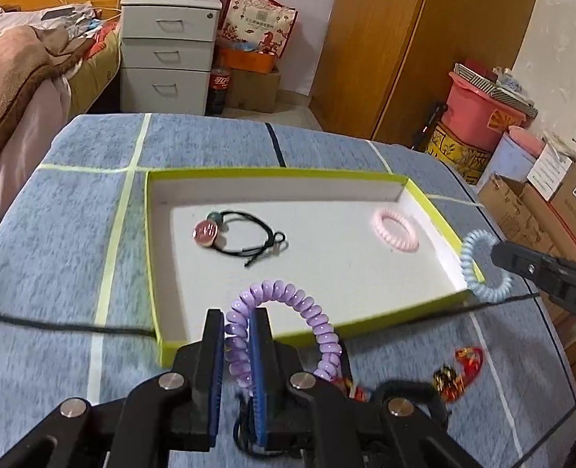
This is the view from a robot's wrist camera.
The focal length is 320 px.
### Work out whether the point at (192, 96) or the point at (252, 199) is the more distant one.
the point at (192, 96)

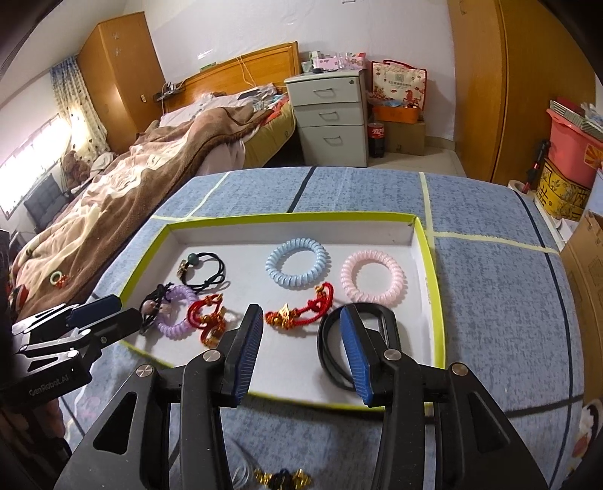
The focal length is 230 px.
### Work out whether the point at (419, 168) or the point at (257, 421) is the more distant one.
the point at (419, 168)

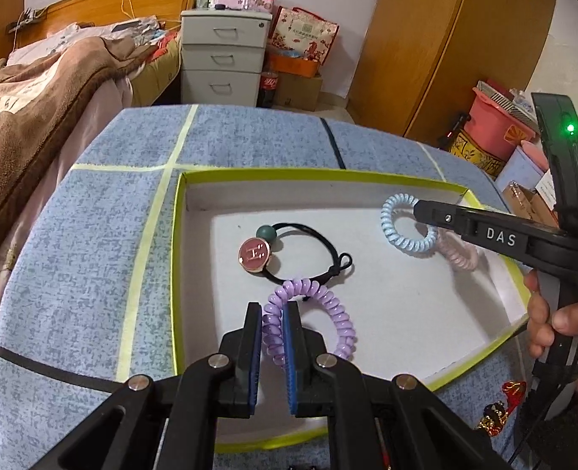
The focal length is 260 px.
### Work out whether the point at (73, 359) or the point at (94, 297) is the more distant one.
the point at (94, 297)

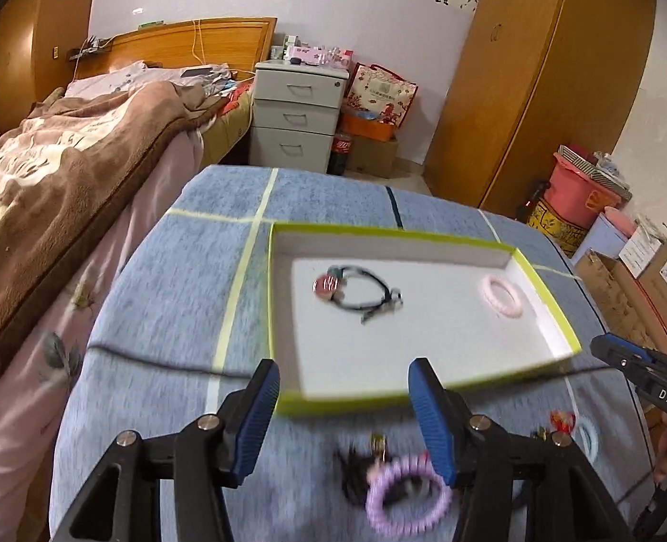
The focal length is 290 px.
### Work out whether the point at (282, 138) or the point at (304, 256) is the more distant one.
the point at (282, 138)

